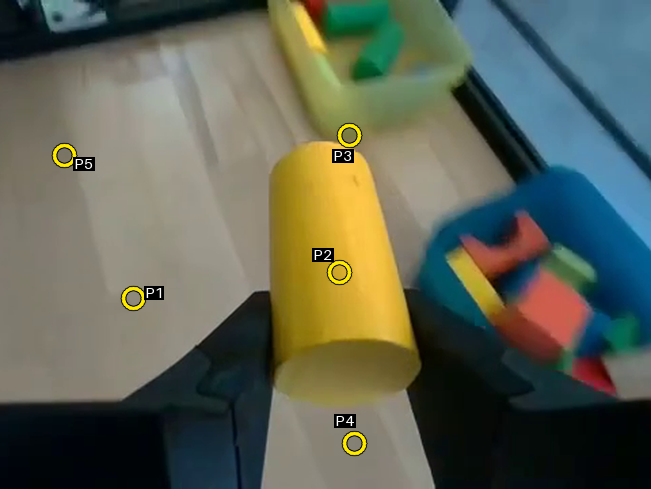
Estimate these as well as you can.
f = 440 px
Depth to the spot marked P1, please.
29.4 cm
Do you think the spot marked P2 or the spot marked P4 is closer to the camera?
The spot marked P2
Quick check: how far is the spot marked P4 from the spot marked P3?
24.2 cm
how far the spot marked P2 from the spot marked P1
24.9 cm
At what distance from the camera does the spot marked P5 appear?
33.3 cm
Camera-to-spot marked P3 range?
38.1 cm
